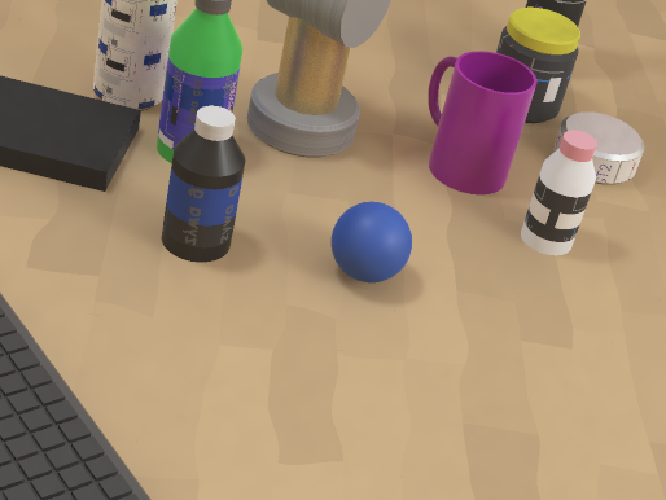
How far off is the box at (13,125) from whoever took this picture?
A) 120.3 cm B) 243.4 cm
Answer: A)
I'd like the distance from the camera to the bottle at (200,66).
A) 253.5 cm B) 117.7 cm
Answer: B)
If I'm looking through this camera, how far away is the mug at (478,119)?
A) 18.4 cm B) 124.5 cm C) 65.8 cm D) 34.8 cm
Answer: B)
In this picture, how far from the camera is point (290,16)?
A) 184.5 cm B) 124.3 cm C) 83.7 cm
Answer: B)
